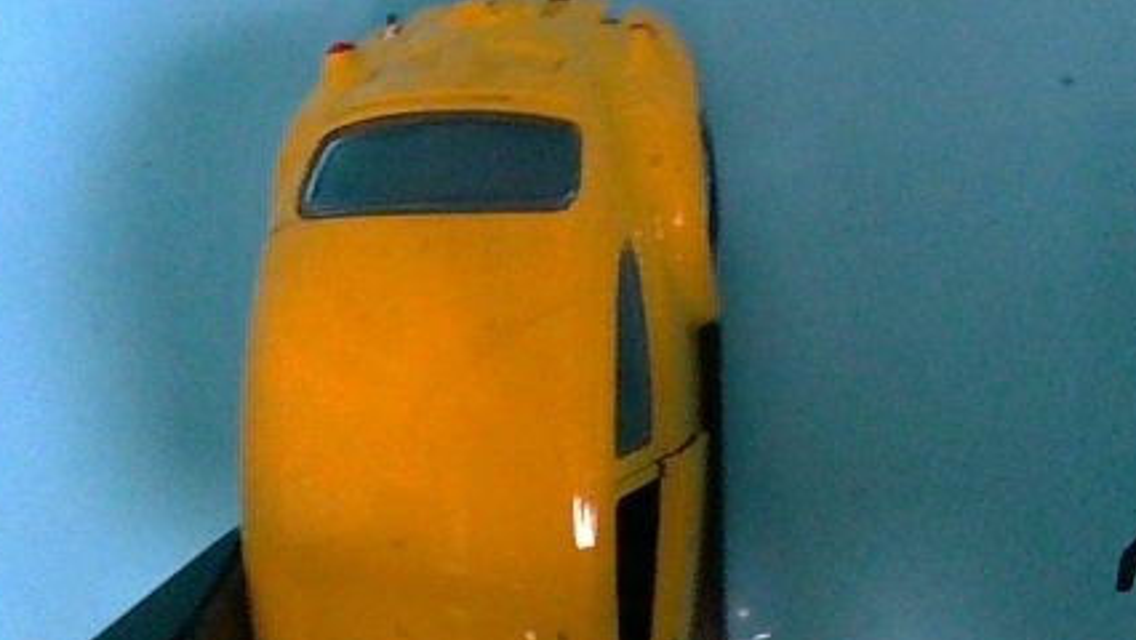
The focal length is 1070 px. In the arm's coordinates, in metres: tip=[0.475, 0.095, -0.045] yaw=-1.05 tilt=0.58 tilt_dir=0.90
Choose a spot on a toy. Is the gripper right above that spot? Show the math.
Toy: at (478, 457)
Spot straight below the gripper: (692, 535)
Offset right in the image ≈ -0.013 m
Offset up in the image ≈ 0.009 m
Image right, in the arm's axes = (cos(yaw), sin(yaw)) = (cos(-1.05), sin(-1.05)) = (0.498, -0.867)
Image up, in the arm's axes = (-sin(yaw), cos(yaw)) = (0.867, 0.498)
Move = offset right · image right + offset up · image up = -0.013 · (0.498, -0.867) + 0.009 · (0.867, 0.498) = (0.001, 0.016) m
New position = tip + move = (0.475, 0.095) + (0.001, 0.016) = (0.476, 0.111) m
Distance to move = √(0.001² + 0.016²) = 0.016 m
Lined up (within 0.02 m)? 0.016 < 0.02, so yes
